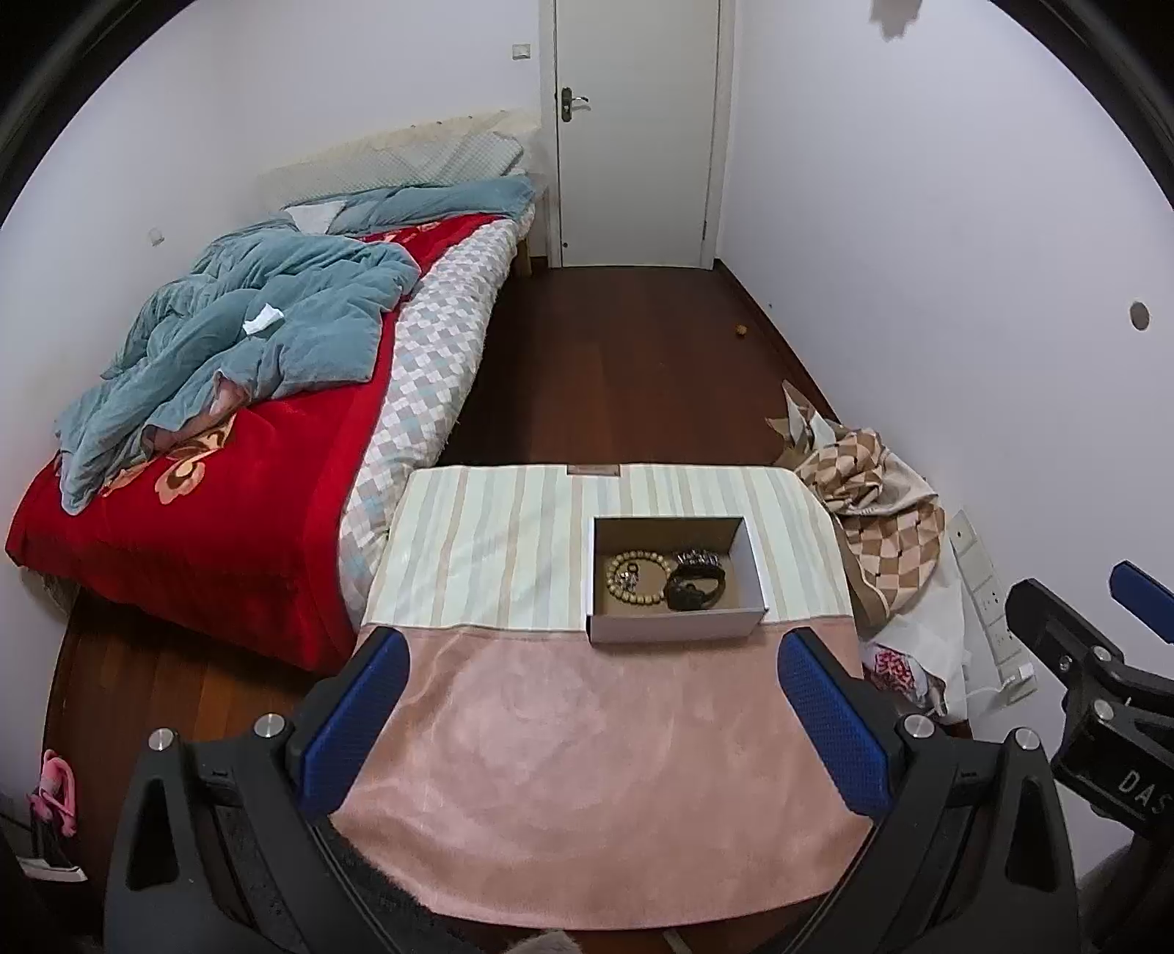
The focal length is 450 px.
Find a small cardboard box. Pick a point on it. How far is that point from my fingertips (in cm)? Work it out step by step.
Where the fingertips would meet: pixel (590, 616), depth ~ 13.1 cm
Small cardboard box: pixel (613, 621), depth ~ 41.6 cm
Ahead = object depth - fingertip depth = 41.6 - 13.1 = 28.5 cm
Right of the fingertips ~ 2.1 cm
Down from the fingertips ~ 8.1 cm
Distance = sqrt(ahead**2 + right**2 + down**2) = sqrt(28.5**2 + 2.1**2 + 8.1**2) = 29.7 cm
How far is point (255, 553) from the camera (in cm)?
48.4
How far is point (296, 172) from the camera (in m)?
1.49
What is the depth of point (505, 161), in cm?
164.0
